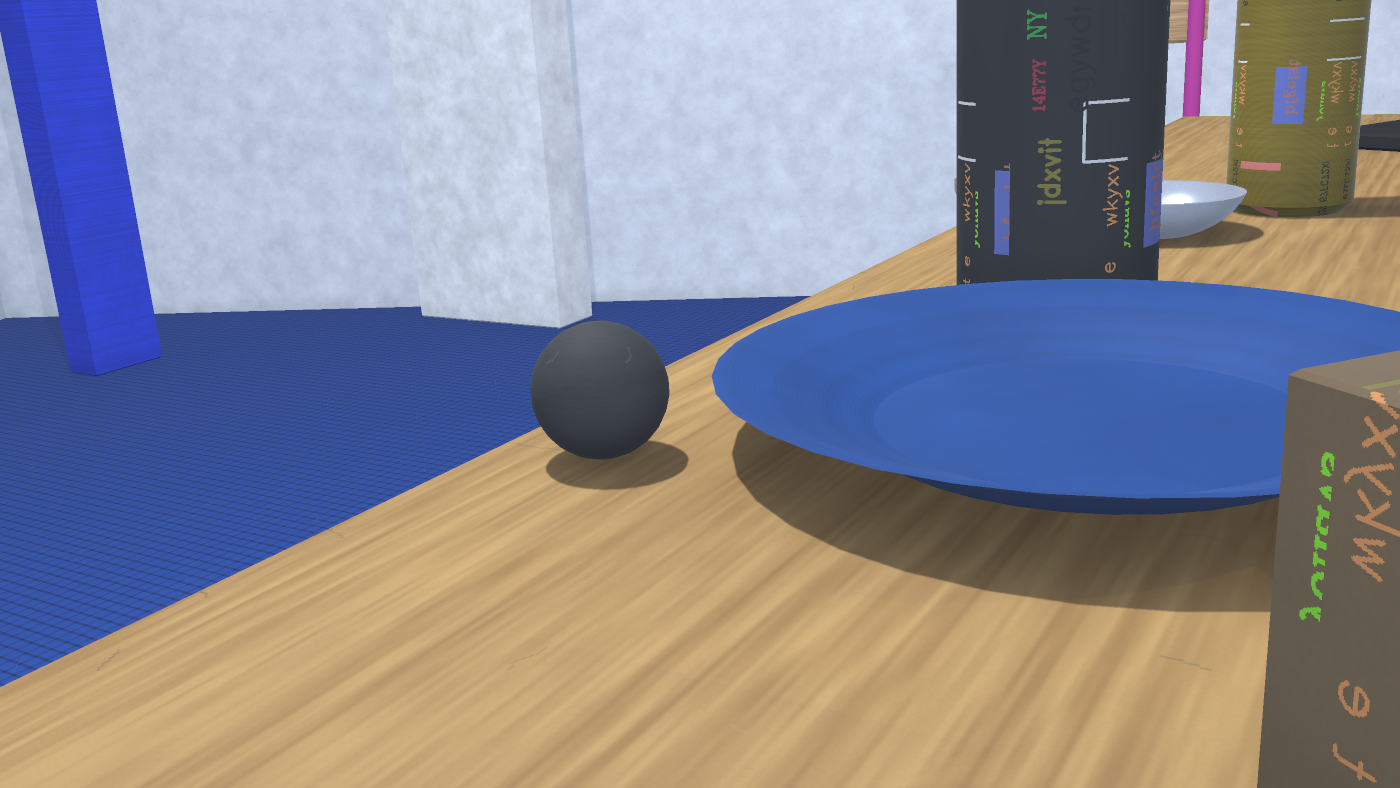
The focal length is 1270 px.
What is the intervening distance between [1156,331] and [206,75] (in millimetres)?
3628

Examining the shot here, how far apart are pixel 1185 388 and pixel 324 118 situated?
11.481ft

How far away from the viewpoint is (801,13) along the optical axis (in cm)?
332.3

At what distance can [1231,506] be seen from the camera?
0.306 m

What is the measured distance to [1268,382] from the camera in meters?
0.387

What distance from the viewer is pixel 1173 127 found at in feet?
3.762

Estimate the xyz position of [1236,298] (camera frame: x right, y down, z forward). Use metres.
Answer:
(0.182, -0.032, 0.431)

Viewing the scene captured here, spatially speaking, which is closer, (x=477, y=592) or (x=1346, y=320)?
(x=477, y=592)

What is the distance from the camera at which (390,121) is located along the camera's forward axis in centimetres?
355.7

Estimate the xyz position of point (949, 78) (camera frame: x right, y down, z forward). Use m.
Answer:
(0.652, -0.824, 3.319)

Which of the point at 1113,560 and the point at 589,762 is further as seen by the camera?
the point at 1113,560

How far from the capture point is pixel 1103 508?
0.301 metres

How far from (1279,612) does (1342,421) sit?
0.029m

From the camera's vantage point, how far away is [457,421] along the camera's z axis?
8.516 feet

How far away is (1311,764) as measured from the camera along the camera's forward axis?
16.4cm

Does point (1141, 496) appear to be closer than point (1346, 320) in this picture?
Yes

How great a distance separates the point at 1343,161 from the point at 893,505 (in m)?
0.474
